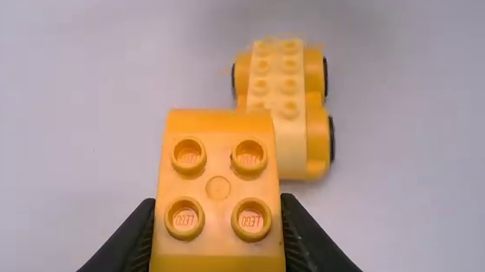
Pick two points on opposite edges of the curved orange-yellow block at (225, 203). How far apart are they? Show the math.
Real size ≈ 3.1 cm
Edge pixels: (156, 203), (280, 203)
Size in pixels = 280 - 156 = 124 px
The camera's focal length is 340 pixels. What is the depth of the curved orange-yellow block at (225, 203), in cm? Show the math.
Distance from the camera = focal length · real size / size in pixels = 340 · 3.1 / 124 = 8.5 cm
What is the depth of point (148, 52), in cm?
29.7
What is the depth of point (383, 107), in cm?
21.4
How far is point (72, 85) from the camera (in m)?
0.29
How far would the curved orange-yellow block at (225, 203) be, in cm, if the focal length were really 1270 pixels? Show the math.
Distance from the camera = focal length · real size / size in pixels = 1270 · 3.1 / 124 = 31.8 cm
